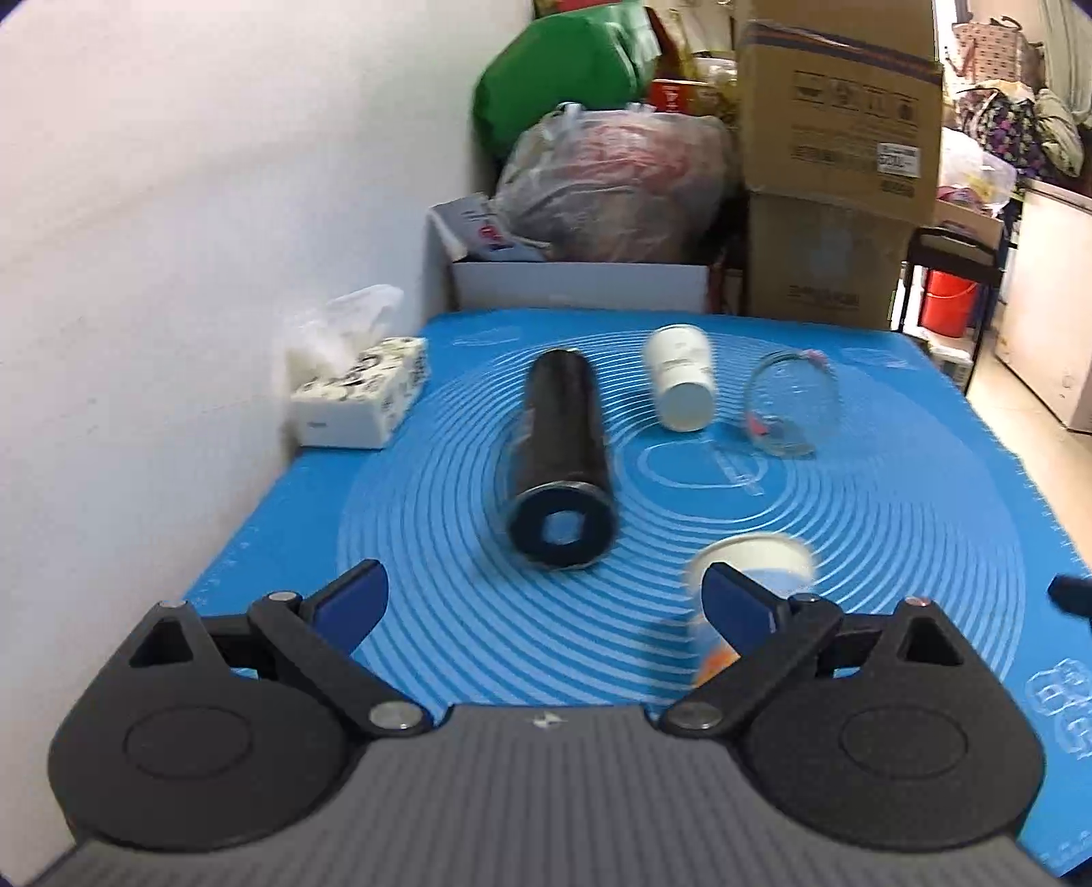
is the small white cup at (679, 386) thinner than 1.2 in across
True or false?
False
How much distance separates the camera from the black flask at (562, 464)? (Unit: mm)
290 mm
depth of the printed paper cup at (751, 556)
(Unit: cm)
22.1 cm
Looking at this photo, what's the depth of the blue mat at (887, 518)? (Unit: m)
0.313 m
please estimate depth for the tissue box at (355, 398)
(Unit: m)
0.402 m
